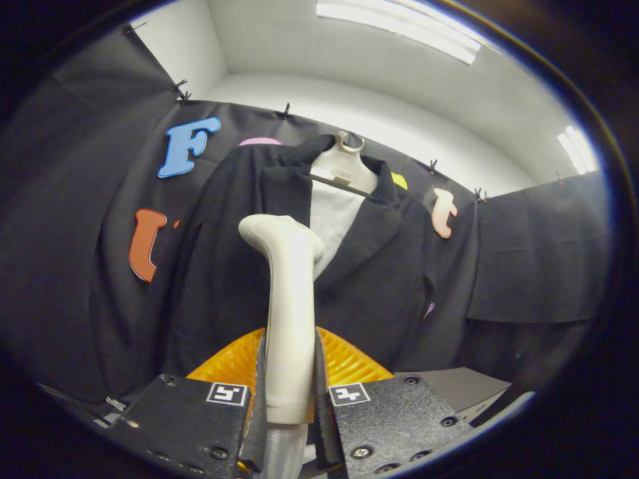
**The dark jacket near (235, 266) vs the steamer near (288, 300), which is nearer the lens?**
Going with the steamer.

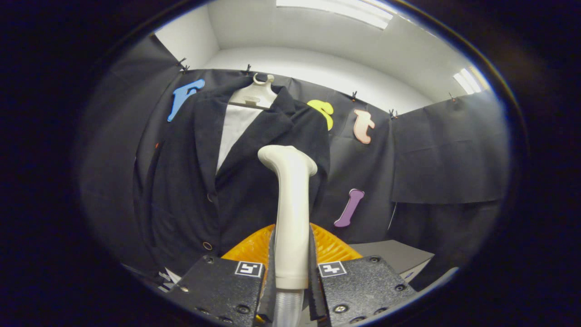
**The spot at pixel (249, 210) vs the garment steamer near (290, 213), which is nearer the lens?**
Going with the garment steamer near (290, 213).

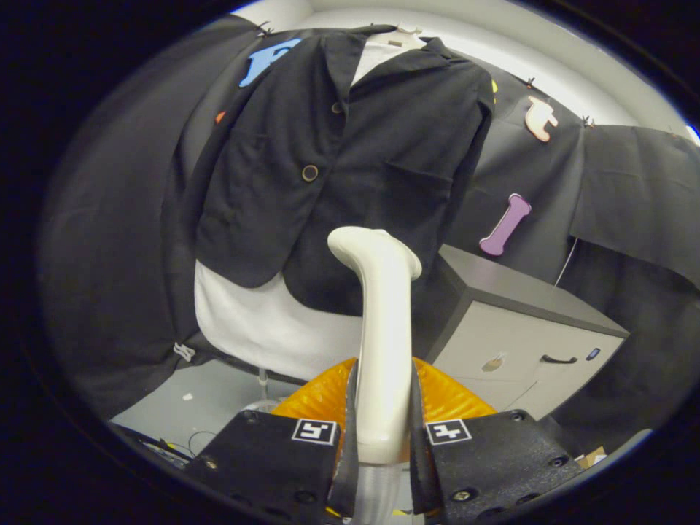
**The white form near (265, 320) vs the dark jacket near (345, 160), which is nearer the lens?**
Going with the dark jacket.

